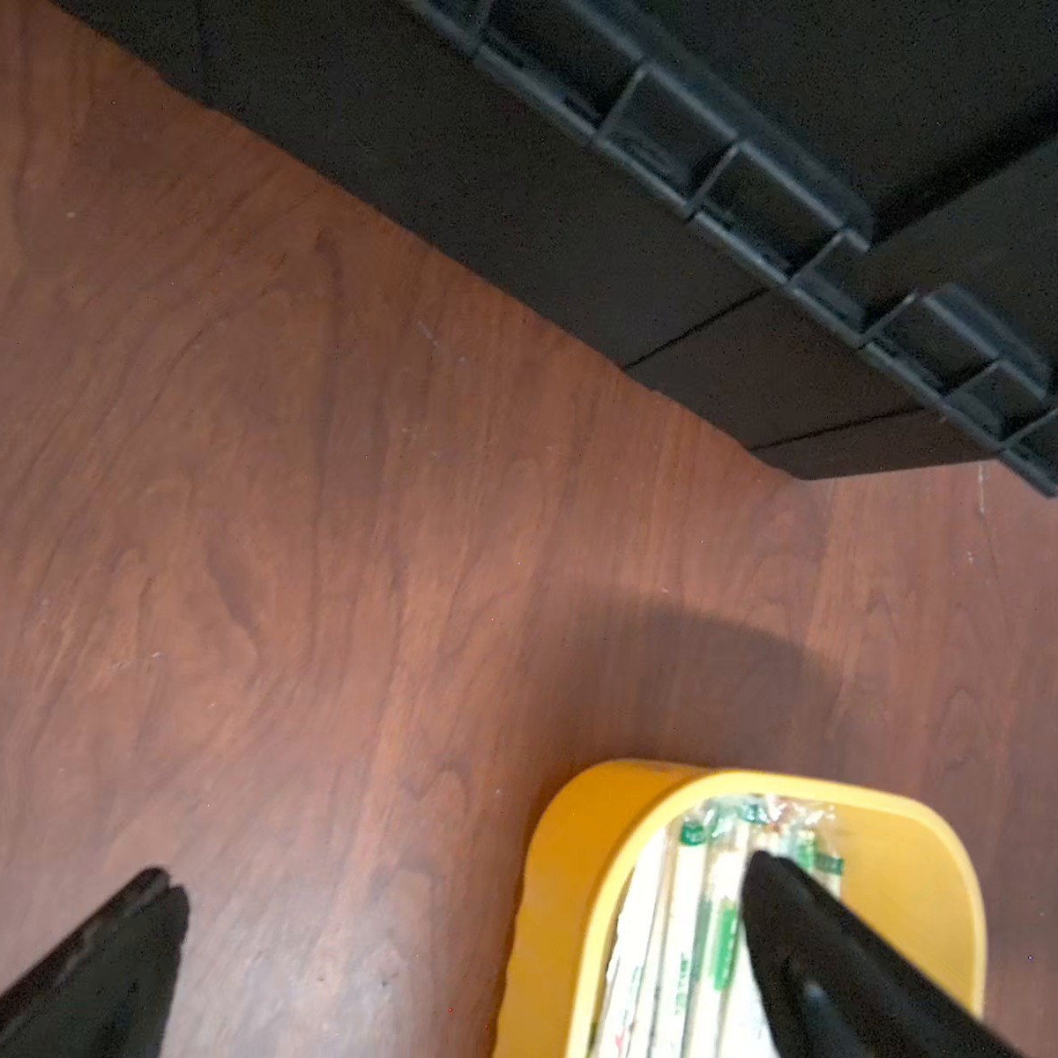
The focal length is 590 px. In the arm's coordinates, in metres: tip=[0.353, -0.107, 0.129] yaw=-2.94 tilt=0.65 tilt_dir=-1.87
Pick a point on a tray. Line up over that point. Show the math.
Tray: at (570, 877)
Spot straight below the gripper: (355, 724)
Gap right in the picture ≈ 0.062 m
Gap up in the picture ≈ -0.041 m
Picture right, in the arm's axes = (cos(yaw), sin(yaw)) = (cos(-2.94), sin(-2.94)) = (-0.980, -0.200)
Picture up, in the arm's axes = (-sin(yaw), cos(yaw)) = (0.200, -0.980)
Move = gap right · picture right + gap up · picture up = 0.062 · (-0.980, -0.200) + (-0.041) · (0.200, -0.980) = (-0.069, 0.028) m
Goal = tip + move = (0.353, -0.107) + (-0.069, 0.028) = (0.284, -0.079) m
Length of the move = √((-0.069)² + 0.028²) = 0.074 m
Lined up already (within 0.02 m)? 0.074 ≥ 0.02, so no
